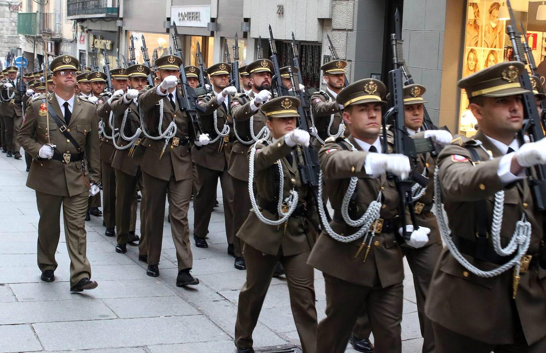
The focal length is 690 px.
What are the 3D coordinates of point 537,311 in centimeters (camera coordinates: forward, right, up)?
(317, 121, -62)

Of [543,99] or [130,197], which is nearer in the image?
[543,99]

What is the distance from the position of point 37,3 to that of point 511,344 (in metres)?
41.7

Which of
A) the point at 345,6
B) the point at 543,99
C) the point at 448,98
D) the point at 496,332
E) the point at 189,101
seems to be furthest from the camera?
the point at 345,6

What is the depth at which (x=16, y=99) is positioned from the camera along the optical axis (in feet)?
56.3

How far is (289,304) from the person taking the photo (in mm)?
6125

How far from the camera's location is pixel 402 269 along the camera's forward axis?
404cm

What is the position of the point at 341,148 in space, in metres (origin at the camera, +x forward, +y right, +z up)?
(3.90, 0.39, 0.16)

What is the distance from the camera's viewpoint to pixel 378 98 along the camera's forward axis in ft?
13.3

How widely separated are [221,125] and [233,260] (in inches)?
65.4

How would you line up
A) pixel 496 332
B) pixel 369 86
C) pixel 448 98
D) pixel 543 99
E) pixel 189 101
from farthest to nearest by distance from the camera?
pixel 448 98 > pixel 189 101 > pixel 543 99 > pixel 369 86 > pixel 496 332

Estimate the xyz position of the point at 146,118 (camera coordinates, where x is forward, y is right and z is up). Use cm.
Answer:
(707, -129, 59)

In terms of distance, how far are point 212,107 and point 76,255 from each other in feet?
7.74

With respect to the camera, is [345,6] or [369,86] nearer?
[369,86]

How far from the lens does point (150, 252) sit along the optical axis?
23.1ft

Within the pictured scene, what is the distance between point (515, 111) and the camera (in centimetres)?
321

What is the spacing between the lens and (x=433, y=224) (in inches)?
194

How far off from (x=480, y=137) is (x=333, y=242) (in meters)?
1.16

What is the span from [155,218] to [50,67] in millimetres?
1789

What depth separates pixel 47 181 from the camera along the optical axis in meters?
6.29

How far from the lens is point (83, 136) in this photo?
6.46 m

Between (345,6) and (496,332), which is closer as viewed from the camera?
(496,332)

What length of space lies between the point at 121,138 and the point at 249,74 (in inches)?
68.8
